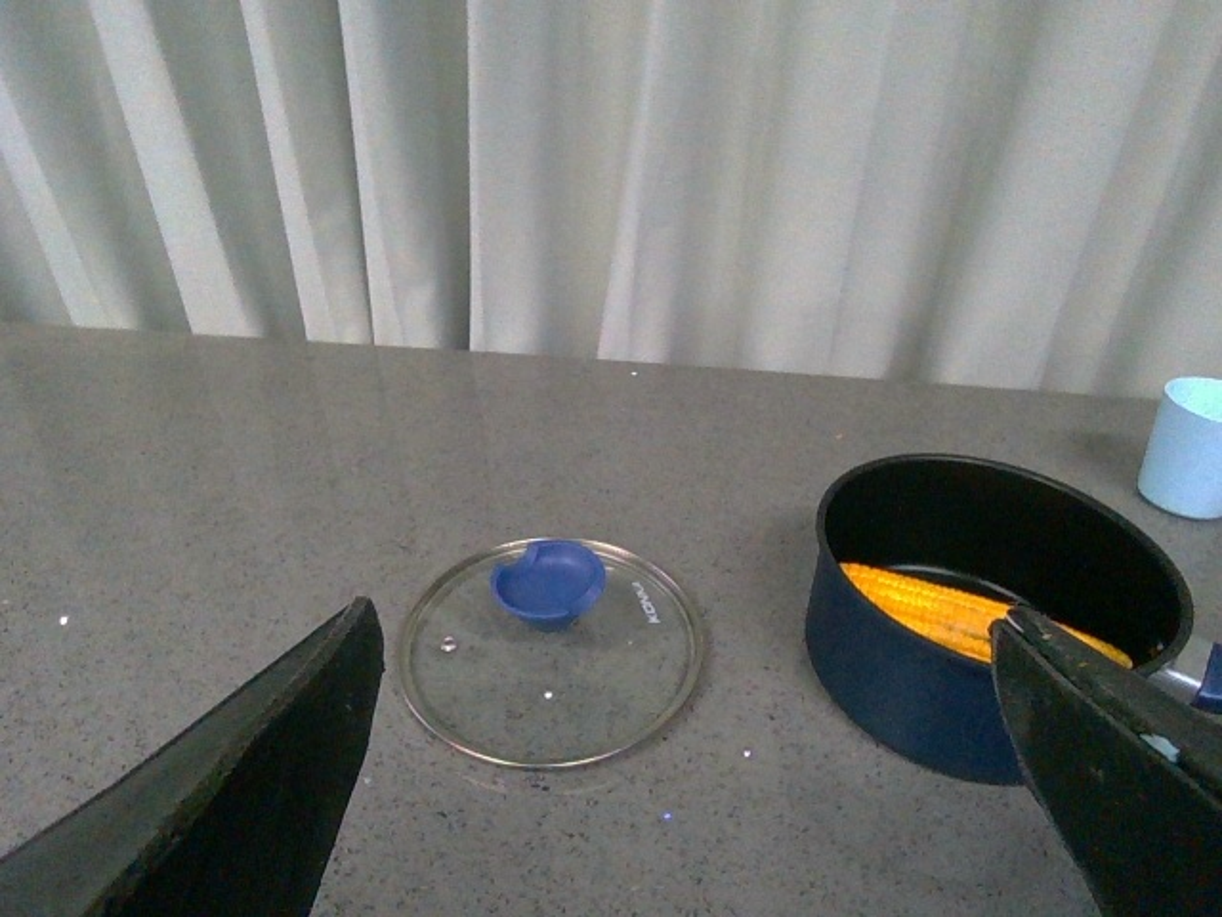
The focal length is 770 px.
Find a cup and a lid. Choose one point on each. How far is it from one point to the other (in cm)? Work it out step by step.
Cup: pixel (1180, 469), depth ~ 52.9 cm
Lid: pixel (554, 682), depth ~ 40.3 cm
Gap across the image ~ 44.4 cm
Depth gap = 52.9 - 40.3 = 12.6 cm
Straight-line distance = sqrt(gap across the image**2 + depth gap**2) = sqrt(44.4**2 + 12.6**2) = 46.2 cm
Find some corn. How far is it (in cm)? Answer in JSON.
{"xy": [951, 616], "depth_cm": 40.0}
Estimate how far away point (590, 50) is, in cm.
62.2
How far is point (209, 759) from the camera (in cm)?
7.0
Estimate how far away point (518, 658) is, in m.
0.417
